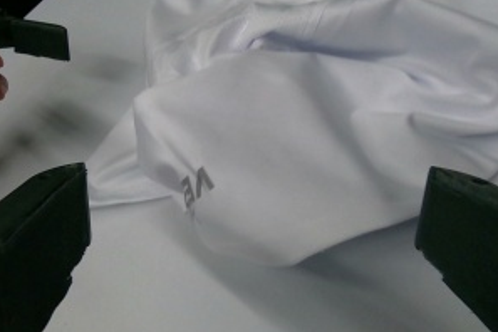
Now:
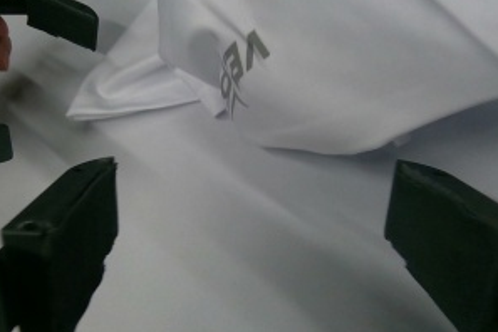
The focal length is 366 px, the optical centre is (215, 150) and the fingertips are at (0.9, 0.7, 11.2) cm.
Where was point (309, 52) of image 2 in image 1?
[244, 183]
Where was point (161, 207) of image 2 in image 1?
[139, 291]
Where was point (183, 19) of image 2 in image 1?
[151, 151]
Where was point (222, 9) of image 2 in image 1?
[179, 148]
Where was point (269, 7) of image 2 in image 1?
[216, 144]
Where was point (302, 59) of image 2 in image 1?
[239, 188]
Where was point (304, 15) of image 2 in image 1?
[241, 152]
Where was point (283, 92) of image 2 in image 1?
[226, 212]
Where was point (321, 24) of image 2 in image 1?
[253, 160]
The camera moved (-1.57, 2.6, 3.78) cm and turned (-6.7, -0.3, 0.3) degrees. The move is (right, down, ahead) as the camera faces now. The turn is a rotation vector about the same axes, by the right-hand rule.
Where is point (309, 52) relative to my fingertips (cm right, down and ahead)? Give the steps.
Match in image 1: (244, 183)
Lens distortion: small
Without the rotation = (244, 183) rotated by (6.7, 0.3, -0.3) degrees = (246, 140)
Parallax in y = 140 - 52 = 88 px
Pixels from centre = 140 - 150 = -10 px
Depth = (focal length × move down - pixels from centre × move ahead) / parallax = (366 × 2.6 - (-10) × 3.78) / 88 = (951.6 - (-37.8)) / 88 = 989.4 / 88 = 11.2 cm
Right of the camera = (x - centre x) × depth / focal length = (309 - 215) × 11.2 / 366 = 2.9 cm
Down from the camera = (y - centre y) × depth / focal length = (52 - 150) × 11.2 / 366 = -3.0 cm
From the fingertips = (right, down, depth) - fingertips = (2.9, -3.0, 11.2) - (0.9, 0.7, 11.2) = (2.0, -3.7, 0.0) cm
Between the fingers? no
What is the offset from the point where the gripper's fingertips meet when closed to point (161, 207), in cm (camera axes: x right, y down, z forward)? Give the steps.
Match in image 1: (139, 291)
Lens distortion: small
Without the rotation = (139, 291) rotated by (6.7, 0.3, -0.3) degrees = (144, 244)
Parallax in y = 244 - 207 = 37 px
Pixels from centre = 244 - 150 = 94 px
Depth = (focal length × move down - pixels from centre × move ahead) / parallax = (366 × 2.6 - 94 × 3.78) / 37 = (951.6 - 355.32) / 37 = 596.28 / 37 = 16.1 cm
Right of the camera = (x - centre x) × depth / focal length = (161 - 215) × 16.1 / 366 = -2.4 cm
Down from the camera = (y - centre y) × depth / focal length = (207 - 150) × 16.1 / 366 = 2.5 cm
From the fingertips = (right, down, depth) - fingertips = (-2.4, 2.5, 16.1) - (0.9, 0.7, 11.2) = (-3.3, 1.8, 4.9) cm
Between the fingers? no
